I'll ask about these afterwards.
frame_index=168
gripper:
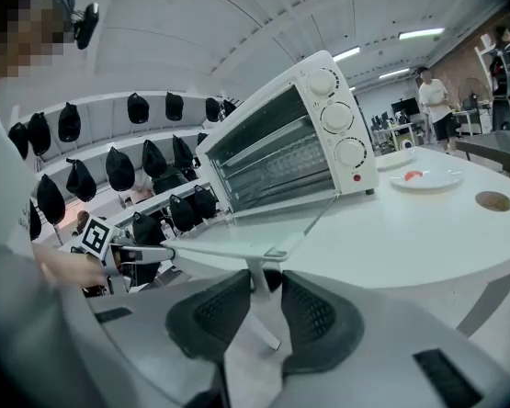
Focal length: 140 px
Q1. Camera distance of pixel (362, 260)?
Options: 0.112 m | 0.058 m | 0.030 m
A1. 0.112 m

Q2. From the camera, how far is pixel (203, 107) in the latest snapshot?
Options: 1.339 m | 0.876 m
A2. 1.339 m

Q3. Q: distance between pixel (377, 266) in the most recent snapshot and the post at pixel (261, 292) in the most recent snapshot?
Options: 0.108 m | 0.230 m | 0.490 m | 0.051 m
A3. 0.108 m

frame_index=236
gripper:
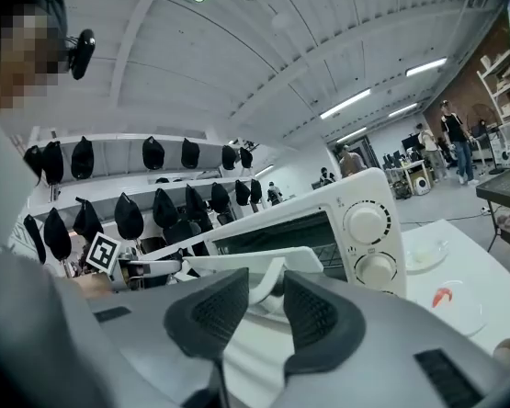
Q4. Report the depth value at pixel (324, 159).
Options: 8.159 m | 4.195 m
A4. 4.195 m

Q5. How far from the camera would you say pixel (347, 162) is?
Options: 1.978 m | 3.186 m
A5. 1.978 m

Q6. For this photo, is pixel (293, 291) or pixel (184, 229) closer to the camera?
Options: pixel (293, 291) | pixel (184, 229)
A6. pixel (293, 291)

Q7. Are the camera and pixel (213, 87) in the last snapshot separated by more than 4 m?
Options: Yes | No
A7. No

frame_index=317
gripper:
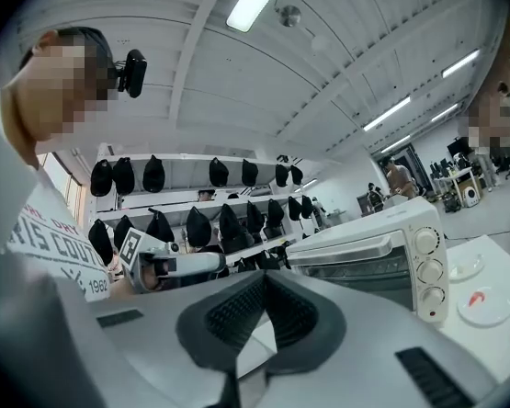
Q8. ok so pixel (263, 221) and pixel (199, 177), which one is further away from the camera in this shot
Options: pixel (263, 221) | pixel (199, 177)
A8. pixel (199, 177)

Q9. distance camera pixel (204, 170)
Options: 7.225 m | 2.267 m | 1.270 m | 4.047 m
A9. 1.270 m

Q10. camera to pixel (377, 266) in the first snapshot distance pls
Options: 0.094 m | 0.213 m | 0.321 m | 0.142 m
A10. 0.094 m

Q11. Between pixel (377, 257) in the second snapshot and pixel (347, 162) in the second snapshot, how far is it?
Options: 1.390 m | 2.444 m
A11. 2.444 m

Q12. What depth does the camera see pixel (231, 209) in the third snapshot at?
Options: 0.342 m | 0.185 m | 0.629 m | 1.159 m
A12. 1.159 m

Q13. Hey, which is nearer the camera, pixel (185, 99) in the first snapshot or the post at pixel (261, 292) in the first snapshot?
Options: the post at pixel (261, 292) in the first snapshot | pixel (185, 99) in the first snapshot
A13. the post at pixel (261, 292) in the first snapshot

